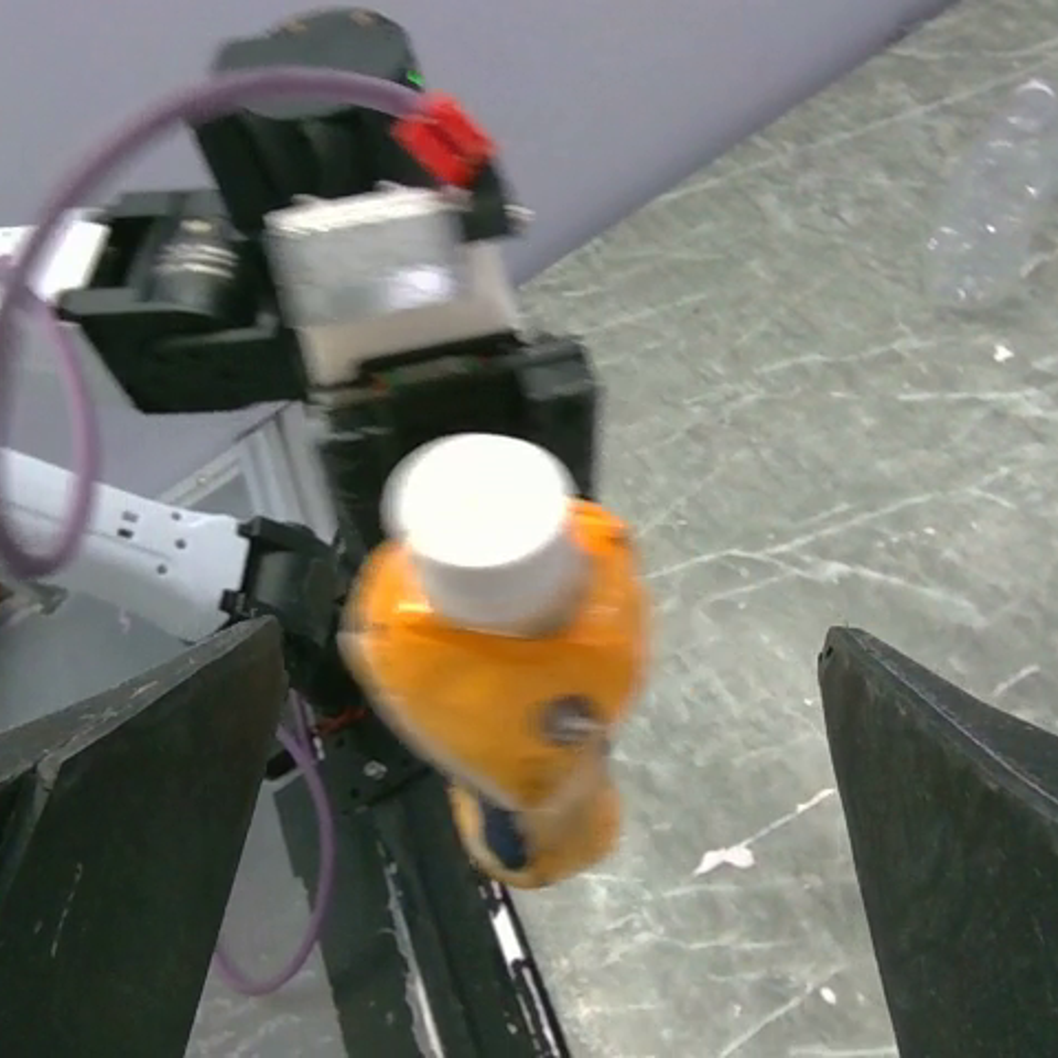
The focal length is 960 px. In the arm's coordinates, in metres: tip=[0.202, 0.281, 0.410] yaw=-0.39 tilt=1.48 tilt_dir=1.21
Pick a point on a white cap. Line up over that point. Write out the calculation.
White cap: pixel (479, 490)
Where the gripper would land: (889, 1002)
Gap right in the image: about -0.014 m
Gap up in the image: about 0.033 m
Image right, in the arm's axes = (cos(yaw), sin(yaw)) = (cos(-0.39), sin(-0.39)) = (0.925, -0.380)
Image up, in the arm's axes = (-sin(yaw), cos(yaw)) = (0.380, 0.925)
Move = gap right * image right + gap up * image up = -0.014 * (0.925, -0.380) + 0.033 * (0.380, 0.925) = (0.000, 0.036) m
Target = tip + move = (0.202, 0.281) + (0.000, 0.036) = (0.202, 0.317) m
Distance to move = sqrt(0.000^2 + 0.036^2) = 0.036 m
Lined up before moving (within 0.02 m)? 0.036 >= 0.02, so no
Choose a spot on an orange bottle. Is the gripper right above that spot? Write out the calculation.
Orange bottle: pixel (492, 640)
Where the gripper would land: (889, 1002)
Gap right in the image: about -0.021 m
Gap up in the image: about 0.015 m
Image right, in the arm's axes = (cos(yaw), sin(yaw)) = (cos(-0.39), sin(-0.39)) = (0.925, -0.380)
Image up, in the arm's axes = (-sin(yaw), cos(yaw)) = (0.380, 0.925)
Move = gap right * image right + gap up * image up = -0.021 * (0.925, -0.380) + 0.015 * (0.380, 0.925) = (-0.014, 0.022) m
Target = tip + move = (0.202, 0.281) + (-0.014, 0.022) = (0.188, 0.303) m
Distance to move = sqrt((-0.014)^2 + 0.022^2) = 0.026 m
Lined up (within 0.02 m)? 0.026 >= 0.02, so no
